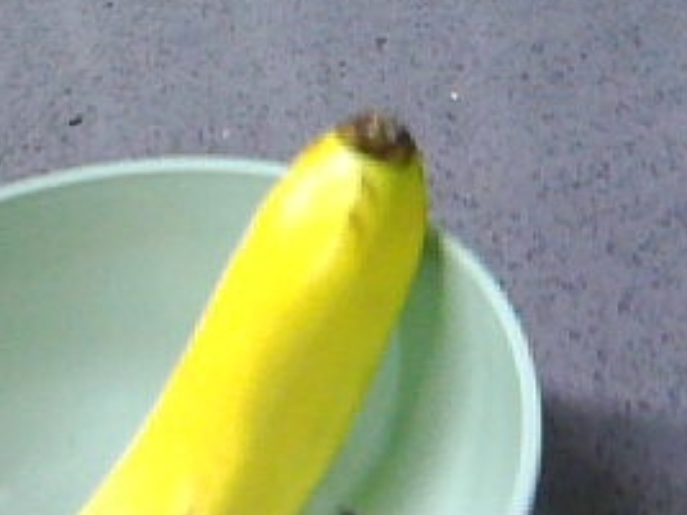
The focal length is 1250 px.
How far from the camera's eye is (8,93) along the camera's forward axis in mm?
575

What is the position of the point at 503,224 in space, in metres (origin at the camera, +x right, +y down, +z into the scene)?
(0.057, -0.012, 0.442)

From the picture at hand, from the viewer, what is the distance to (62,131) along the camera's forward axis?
1.773 ft

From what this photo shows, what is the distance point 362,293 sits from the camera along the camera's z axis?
0.280 meters

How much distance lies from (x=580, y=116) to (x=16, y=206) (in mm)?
242

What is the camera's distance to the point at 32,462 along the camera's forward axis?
1.122 feet

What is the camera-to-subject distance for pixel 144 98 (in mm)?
551

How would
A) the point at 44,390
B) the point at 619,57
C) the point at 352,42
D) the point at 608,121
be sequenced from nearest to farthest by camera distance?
1. the point at 44,390
2. the point at 608,121
3. the point at 619,57
4. the point at 352,42

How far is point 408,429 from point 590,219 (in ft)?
0.528

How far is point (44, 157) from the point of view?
52.6 centimetres

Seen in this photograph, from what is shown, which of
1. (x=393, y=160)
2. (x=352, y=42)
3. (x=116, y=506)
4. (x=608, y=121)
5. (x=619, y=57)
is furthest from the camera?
(x=352, y=42)

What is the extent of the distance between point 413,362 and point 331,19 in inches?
12.49

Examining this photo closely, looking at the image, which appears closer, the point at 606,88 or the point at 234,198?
the point at 234,198

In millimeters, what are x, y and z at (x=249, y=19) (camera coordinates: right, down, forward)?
(-44, -112, 595)

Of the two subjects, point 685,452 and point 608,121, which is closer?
point 685,452

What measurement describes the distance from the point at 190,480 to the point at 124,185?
8.3 cm

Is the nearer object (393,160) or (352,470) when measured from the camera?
(393,160)

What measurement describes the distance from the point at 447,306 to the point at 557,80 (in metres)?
0.253

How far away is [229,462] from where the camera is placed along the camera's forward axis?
28.5 centimetres

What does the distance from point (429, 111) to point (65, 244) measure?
0.214m

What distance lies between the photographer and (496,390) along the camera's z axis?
0.260m

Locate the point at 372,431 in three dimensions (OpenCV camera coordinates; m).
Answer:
(0.007, 0.043, 0.309)

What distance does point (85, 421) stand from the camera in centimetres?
34.3
